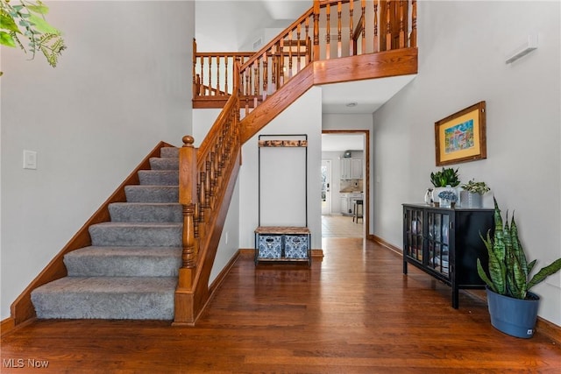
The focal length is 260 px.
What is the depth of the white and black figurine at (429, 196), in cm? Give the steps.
Edges: (428, 188), (428, 204)
Physical span ≈ 17.6 cm
Span in pixels = 204 - 188 = 16 px
Depth = focal length · physical span / span in pixels = 260 · 17.6 / 16 = 286.0 cm
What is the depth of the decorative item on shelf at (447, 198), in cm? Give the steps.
Edges: (449, 187), (449, 207)
Physical span ≈ 18.1 cm
Span in pixels = 207 - 187 = 20 px
Depth = focal length · physical span / span in pixels = 260 · 18.1 / 20 = 235.3 cm
